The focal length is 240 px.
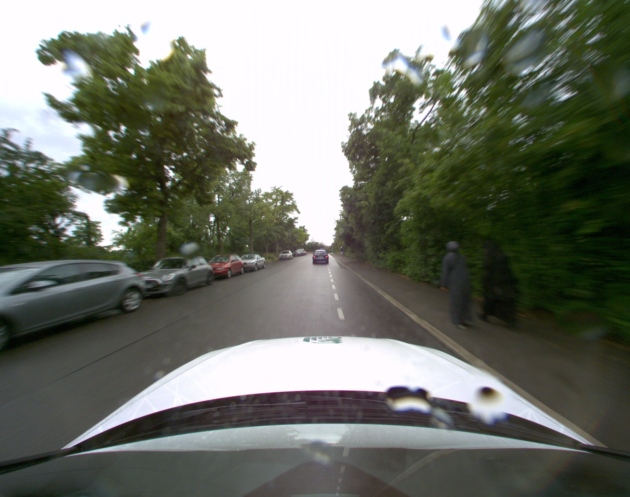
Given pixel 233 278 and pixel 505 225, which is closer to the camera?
pixel 505 225

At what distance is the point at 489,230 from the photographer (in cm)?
538

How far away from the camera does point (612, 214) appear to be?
3288 millimetres

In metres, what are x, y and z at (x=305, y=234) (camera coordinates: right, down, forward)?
(-4.33, -3.78, 72.83)

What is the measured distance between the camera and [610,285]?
11.2ft

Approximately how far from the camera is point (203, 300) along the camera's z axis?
749cm

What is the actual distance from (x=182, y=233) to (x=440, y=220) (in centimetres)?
2209

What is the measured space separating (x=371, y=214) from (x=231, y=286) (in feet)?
29.9

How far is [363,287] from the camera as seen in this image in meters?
9.27

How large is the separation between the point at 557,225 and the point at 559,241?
54 centimetres

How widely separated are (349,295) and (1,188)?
1425cm

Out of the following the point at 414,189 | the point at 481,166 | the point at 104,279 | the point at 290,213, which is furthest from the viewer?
the point at 290,213

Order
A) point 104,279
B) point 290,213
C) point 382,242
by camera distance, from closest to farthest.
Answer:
point 104,279, point 382,242, point 290,213

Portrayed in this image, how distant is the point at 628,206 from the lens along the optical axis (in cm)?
284

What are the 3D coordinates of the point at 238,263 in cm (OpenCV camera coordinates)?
(-535, 110, 1553)

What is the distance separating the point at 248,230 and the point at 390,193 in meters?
23.4

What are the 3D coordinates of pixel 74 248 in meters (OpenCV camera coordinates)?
(-14.17, 0.05, 13.62)

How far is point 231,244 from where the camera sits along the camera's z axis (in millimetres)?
31762

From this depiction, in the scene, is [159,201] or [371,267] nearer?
[159,201]

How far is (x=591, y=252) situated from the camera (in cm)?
359

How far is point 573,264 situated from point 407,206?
390 centimetres

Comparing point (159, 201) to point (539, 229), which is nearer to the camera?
point (539, 229)

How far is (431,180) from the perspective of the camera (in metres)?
5.31
